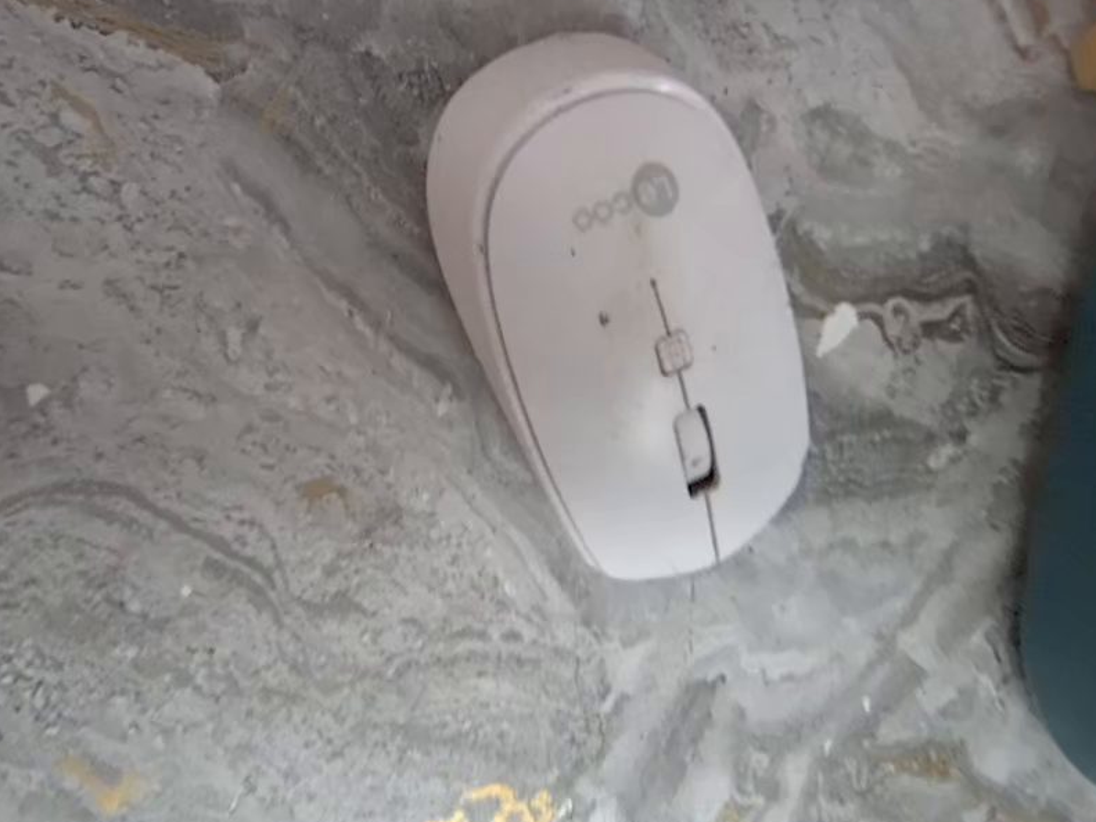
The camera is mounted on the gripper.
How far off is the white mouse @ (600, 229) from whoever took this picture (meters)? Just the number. 0.158
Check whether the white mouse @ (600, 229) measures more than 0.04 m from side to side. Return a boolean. True
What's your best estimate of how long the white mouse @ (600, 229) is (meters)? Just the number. 0.095
